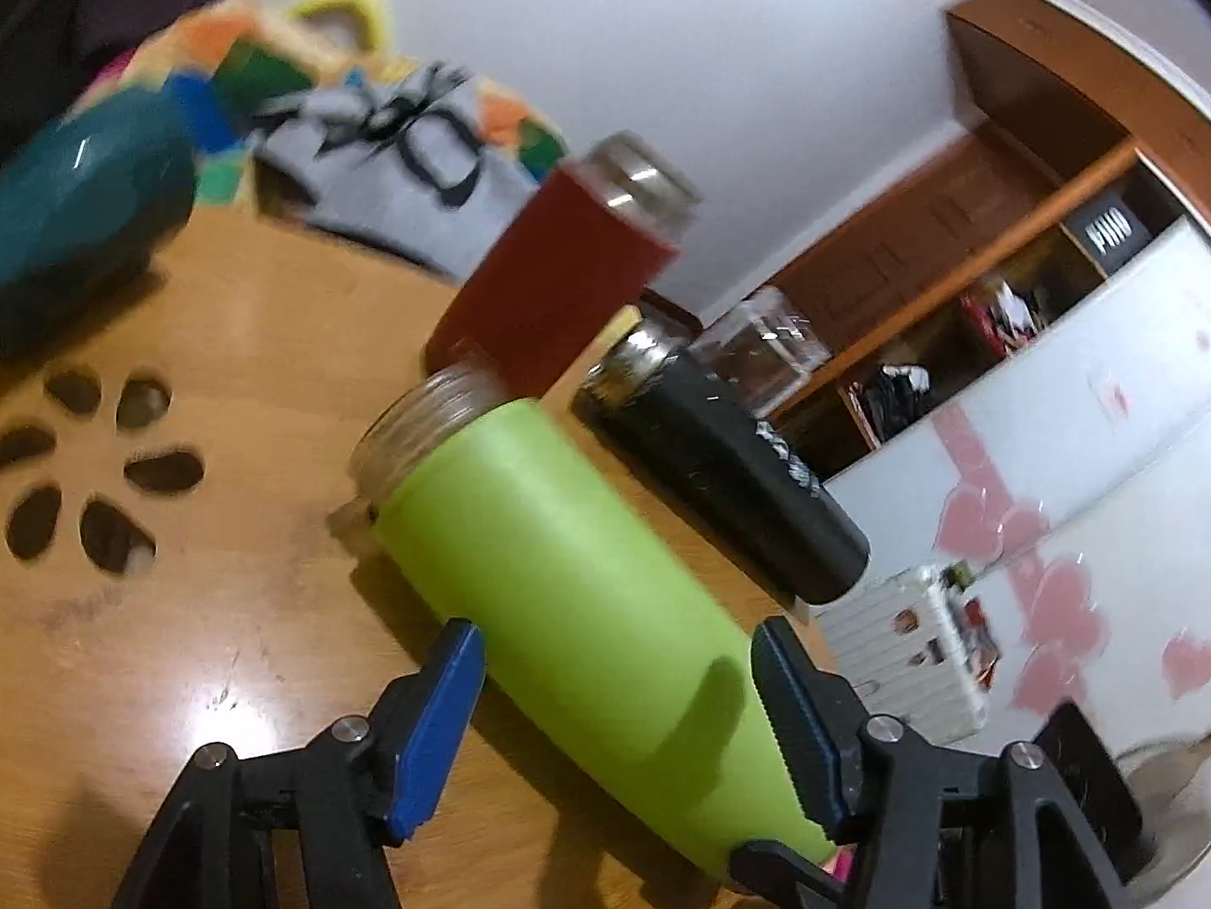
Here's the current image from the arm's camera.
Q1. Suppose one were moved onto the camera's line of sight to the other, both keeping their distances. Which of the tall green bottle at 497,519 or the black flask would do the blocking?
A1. The tall green bottle.

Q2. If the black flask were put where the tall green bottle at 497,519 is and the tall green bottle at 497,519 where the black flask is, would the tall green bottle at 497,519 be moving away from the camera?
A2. Yes.

